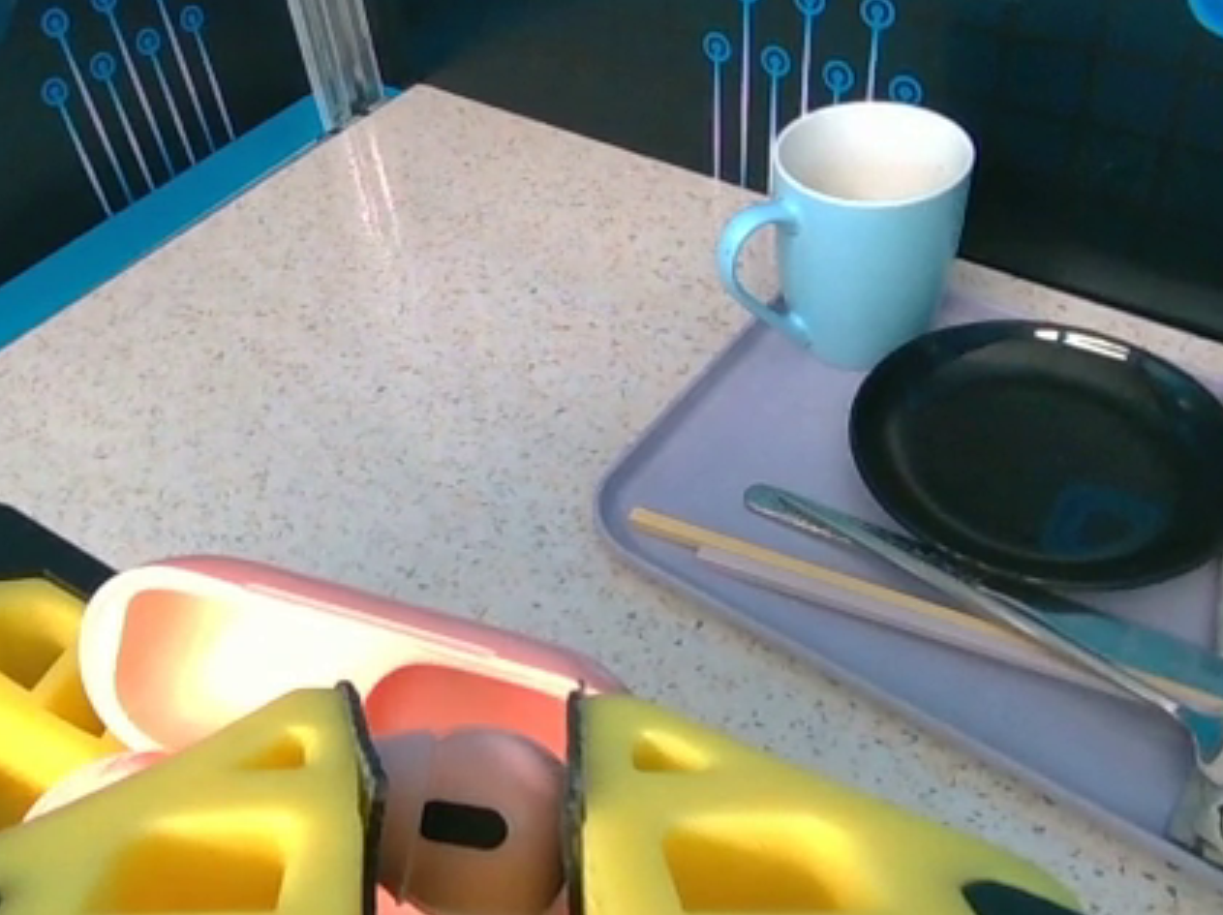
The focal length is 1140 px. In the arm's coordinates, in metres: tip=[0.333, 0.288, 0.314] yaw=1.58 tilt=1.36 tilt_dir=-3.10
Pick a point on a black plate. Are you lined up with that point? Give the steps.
Black plate: at (1050, 451)
Spot straight below the gripper: (474, 762)
Gap right in the picture ≈ 0.201 m
Gap up in the picture ≈ 0.287 m
Picture right, in the arm's axes = (cos(yaw), sin(yaw)) = (cos(1.58), sin(1.58)) = (-0.009, 1.000)
Picture up, in the arm's axes = (-sin(yaw), cos(yaw)) = (-1.000, -0.009)
Move = gap right × picture right + gap up × picture up = 0.201 × (-0.009, 1.000) + 0.287 × (-1.000, -0.009) = (-0.289, 0.198) m
New position = tip + move = (0.333, 0.288) + (-0.289, 0.198) = (0.044, 0.486) m
Distance to move = √((-0.289)² + 0.198²) = 0.350 m
Lined up (within 0.02 m)? 0.350 ≥ 0.02, so no
